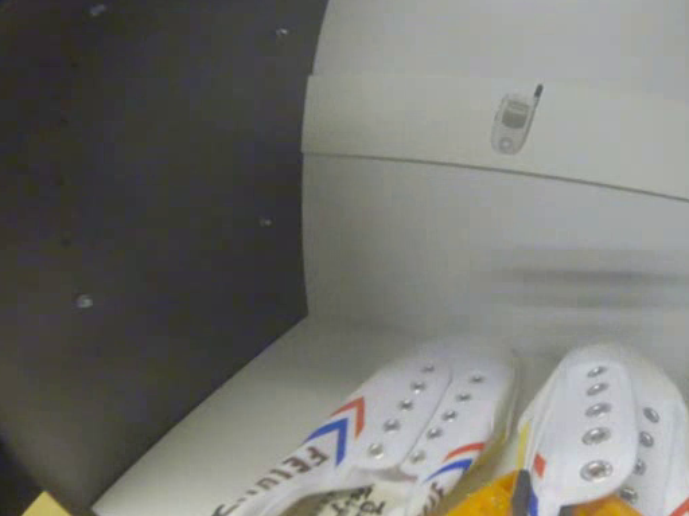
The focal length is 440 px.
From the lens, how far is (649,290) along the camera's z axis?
25.1 centimetres

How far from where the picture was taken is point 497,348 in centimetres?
29.2

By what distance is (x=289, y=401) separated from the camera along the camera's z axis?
10.91 inches

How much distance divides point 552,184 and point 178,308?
260mm

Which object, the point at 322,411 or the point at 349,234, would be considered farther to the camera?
the point at 349,234

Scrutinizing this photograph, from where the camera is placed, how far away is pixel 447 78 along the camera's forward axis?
0.926ft

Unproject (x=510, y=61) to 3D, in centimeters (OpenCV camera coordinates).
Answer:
(9.5, -15.5, 25.7)

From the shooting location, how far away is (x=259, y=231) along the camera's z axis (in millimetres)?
332

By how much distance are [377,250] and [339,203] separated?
0.053m

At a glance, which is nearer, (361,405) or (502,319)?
(361,405)

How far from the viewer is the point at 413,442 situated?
0.188 m

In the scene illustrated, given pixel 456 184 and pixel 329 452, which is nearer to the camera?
pixel 329 452

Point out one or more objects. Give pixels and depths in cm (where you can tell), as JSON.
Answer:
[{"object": "household white-walled shoe cabinet", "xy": [534, 242], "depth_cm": 28.4}, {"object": "open shoe cabinet", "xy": [117, 200]}, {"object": "white sneakers", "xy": [427, 444], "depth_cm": 18.5}]

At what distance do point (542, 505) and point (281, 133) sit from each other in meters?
0.315

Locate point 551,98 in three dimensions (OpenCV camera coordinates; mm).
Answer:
(123, -125, 251)

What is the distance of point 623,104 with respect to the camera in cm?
22.7

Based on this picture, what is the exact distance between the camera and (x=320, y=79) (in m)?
0.330

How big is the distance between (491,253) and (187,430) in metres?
0.251
